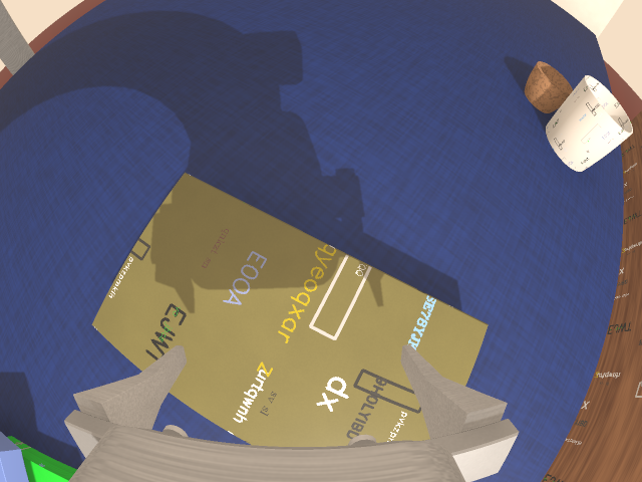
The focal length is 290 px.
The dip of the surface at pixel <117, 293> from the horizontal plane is 0 deg.
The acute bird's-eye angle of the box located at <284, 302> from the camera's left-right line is 27 deg.
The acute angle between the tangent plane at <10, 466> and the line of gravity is 9 deg.
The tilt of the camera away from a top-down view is 20 deg.
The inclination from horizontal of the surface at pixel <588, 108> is 89 deg.
